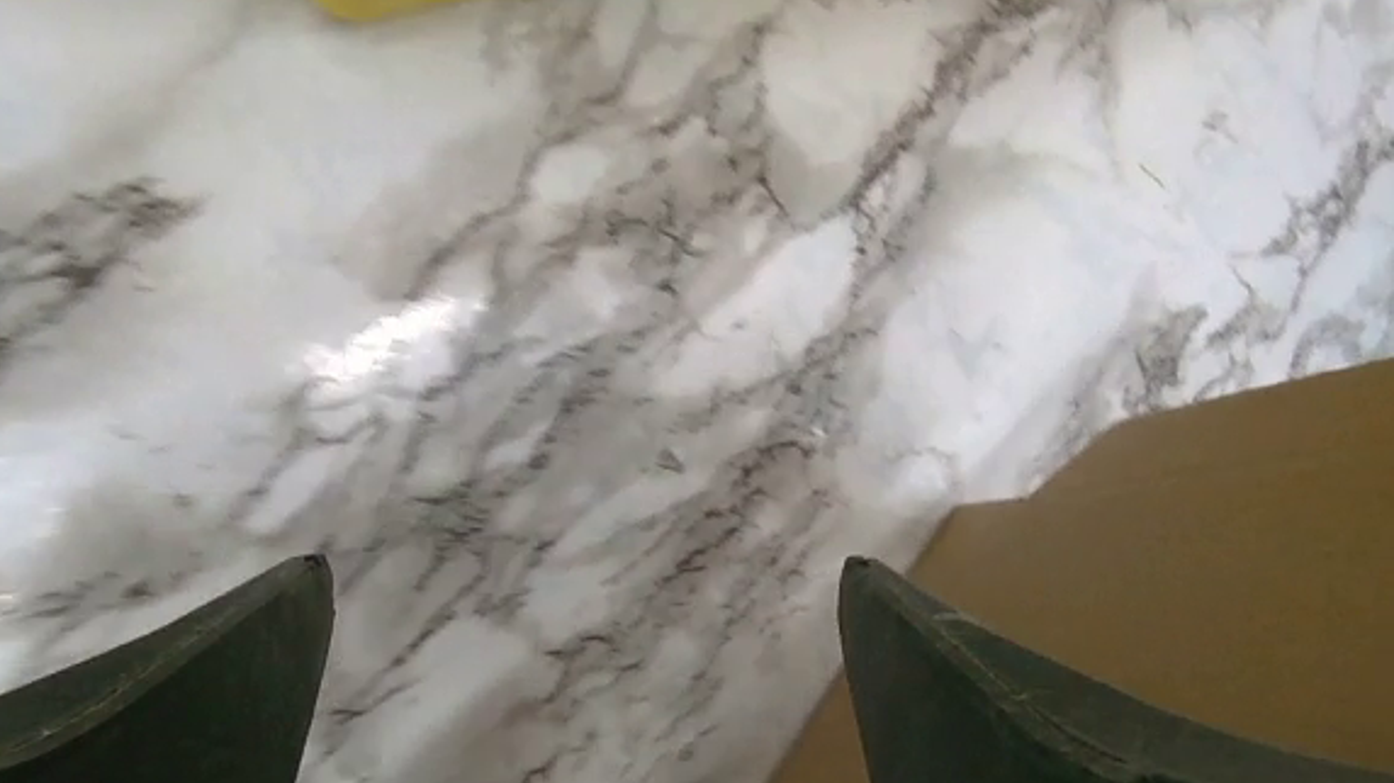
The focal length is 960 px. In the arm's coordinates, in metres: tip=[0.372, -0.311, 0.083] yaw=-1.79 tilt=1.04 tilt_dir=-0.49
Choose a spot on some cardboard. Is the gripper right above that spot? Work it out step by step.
Cardboard: pixel (1203, 560)
Going straight down, the gripper lands at: (470, 576)
Error right in the image ~ 0.116 m
Error up in the image ~ 0.001 m
Image right, in the arm's axes = (cos(yaw), sin(yaw)) = (cos(-1.79), sin(-1.79)) = (-0.217, -0.976)
Image up, in the arm's axes = (-sin(yaw), cos(yaw)) = (0.976, -0.217)
Move = error right * image right + error up * image up = 0.116 * (-0.217, -0.976) + 0.001 * (0.976, -0.217) = (-0.024, -0.113) m
Target = tip + move = (0.372, -0.311) + (-0.024, -0.113) = (0.348, -0.424) m
Length of the move = sqrt((-0.024)**2 + (-0.113)**2) = 0.116 m
Lined up (within 0.02 m)? 0.116 >= 0.02, so no
